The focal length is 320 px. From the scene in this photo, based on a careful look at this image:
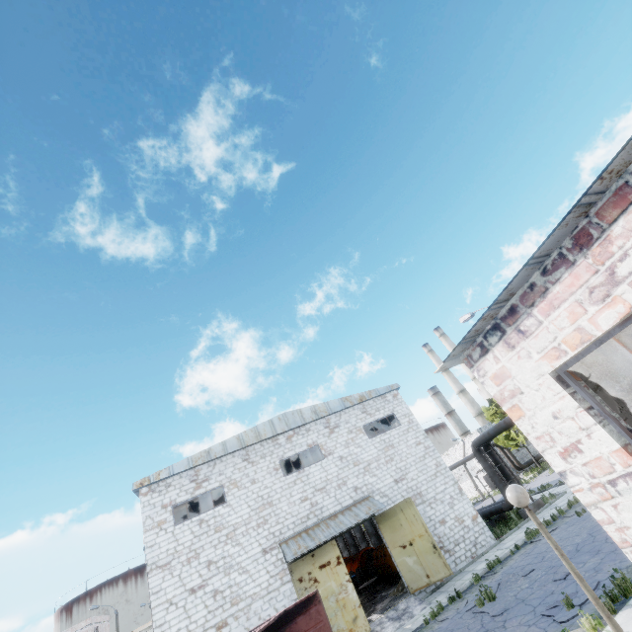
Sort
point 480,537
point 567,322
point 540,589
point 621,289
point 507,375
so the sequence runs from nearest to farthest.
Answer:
point 621,289 → point 567,322 → point 507,375 → point 540,589 → point 480,537

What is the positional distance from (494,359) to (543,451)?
1008mm

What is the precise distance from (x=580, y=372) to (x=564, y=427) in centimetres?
112

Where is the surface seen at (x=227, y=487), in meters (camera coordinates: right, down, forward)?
(-5.28, 10.23, 18.88)

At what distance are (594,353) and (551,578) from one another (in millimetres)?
12129

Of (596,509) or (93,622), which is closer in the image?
(596,509)

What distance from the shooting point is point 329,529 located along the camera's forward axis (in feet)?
57.1

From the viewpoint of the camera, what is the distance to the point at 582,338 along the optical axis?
271cm

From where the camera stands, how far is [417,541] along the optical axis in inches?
686

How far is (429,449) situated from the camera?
2250 centimetres

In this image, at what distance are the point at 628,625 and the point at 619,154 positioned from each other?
10.5m

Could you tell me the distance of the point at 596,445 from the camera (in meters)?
2.79

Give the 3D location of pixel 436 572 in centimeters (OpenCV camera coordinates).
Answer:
(633, 1342, 1655)

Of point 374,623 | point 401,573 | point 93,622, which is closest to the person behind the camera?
point 374,623

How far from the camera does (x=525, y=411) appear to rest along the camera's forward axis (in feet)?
10.9

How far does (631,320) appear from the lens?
2484 millimetres

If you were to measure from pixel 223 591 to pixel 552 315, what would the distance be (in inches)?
792

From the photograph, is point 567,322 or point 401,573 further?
point 401,573

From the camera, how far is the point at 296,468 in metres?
28.9

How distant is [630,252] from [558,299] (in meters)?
0.61

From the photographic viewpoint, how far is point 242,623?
15.2m

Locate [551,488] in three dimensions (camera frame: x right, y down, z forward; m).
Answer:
(19.05, 13.94, 25.56)
